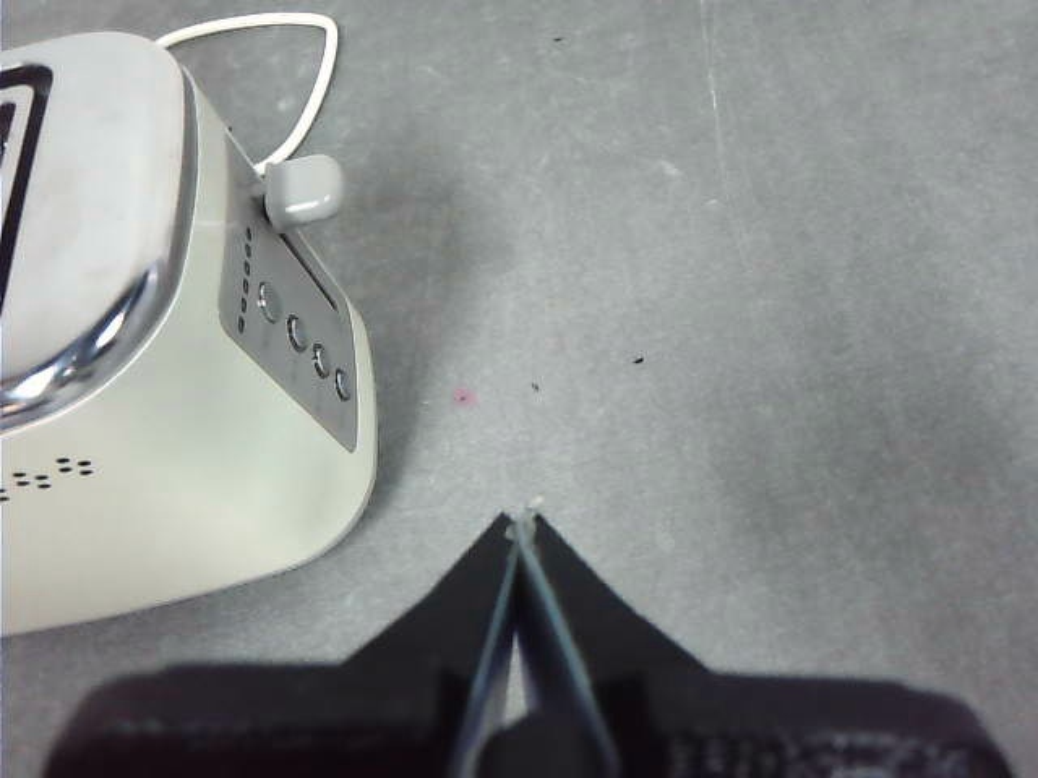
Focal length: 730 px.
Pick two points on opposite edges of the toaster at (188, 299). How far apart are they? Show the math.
Actual size ≈ 20.7 cm
Endpoints: (188, 73), (188, 595)
Size in pixels = 595 - 73 = 522 px
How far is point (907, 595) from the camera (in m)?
0.29
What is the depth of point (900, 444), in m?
0.32
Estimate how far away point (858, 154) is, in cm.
39.3
